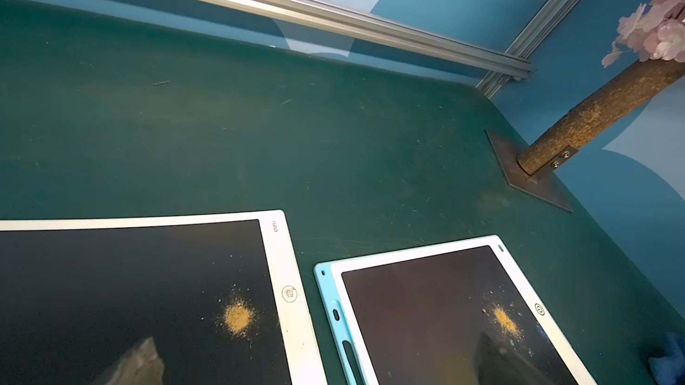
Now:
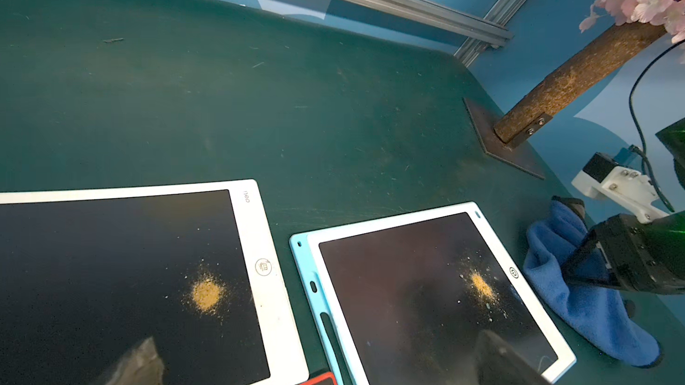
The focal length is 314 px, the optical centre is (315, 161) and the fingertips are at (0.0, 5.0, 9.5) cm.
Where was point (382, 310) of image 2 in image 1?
[403, 342]
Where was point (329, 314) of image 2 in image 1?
[351, 343]
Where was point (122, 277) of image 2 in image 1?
[165, 298]
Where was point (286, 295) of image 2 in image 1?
[310, 322]
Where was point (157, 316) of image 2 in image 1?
[193, 336]
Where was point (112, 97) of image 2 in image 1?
[158, 134]
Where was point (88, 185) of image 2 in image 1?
[137, 214]
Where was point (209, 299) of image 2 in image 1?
[240, 322]
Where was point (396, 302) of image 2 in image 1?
[417, 335]
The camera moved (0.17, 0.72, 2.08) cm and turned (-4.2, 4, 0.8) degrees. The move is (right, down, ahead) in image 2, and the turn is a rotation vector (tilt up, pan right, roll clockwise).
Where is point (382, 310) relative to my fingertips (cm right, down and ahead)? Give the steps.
Match in image 1: (403, 342)
Lens distortion: small
Corrected for the turn = (403, 342) rotated by (4.2, -4, -0.8) degrees = (379, 309)
Disparity in x = 379 - 382 = -3 px, too small to triangulate
Depth by eye ≈ 26.7 cm
Right of the camera ≈ 5.8 cm
Down from the camera ≈ 11.8 cm
From the fingertips = (right, down, depth) - fingertips = (5.8, 11.8, 26.7) - (0.0, 5.0, 9.5) = (5.8, 6.8, 17.2) cm
Between the fingers? no
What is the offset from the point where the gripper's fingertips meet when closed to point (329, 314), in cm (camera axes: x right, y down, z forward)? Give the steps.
Match in image 1: (351, 343)
Lens distortion: small
Corrected for the turn = (351, 343) rotated by (4.2, -4, -0.8) degrees = (330, 312)
Disparity in y = 312 - 314 = -2 px, too small to triangulate
Depth by eye ≈ 24.4 cm
Right of the camera ≈ 1.1 cm
Down from the camera ≈ 11.1 cm
From the fingertips = (right, down, depth) - fingertips = (1.1, 11.1, 24.4) - (0.0, 5.0, 9.5) = (1.1, 6.1, 14.9) cm
Between the fingers? no
